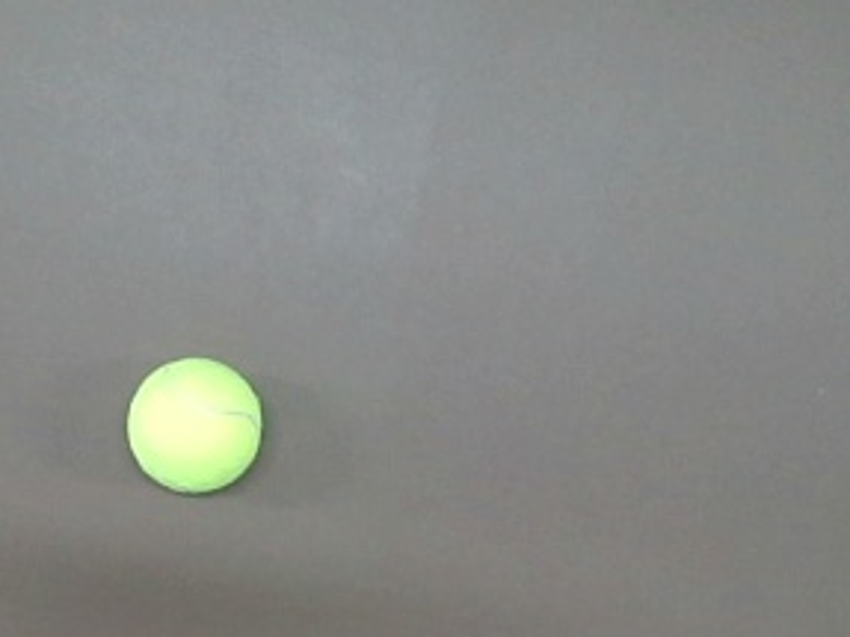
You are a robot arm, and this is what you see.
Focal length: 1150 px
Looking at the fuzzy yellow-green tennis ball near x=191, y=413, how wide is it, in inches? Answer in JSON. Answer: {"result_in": 2.5}
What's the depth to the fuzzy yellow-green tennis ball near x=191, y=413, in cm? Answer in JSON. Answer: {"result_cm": 54.5}
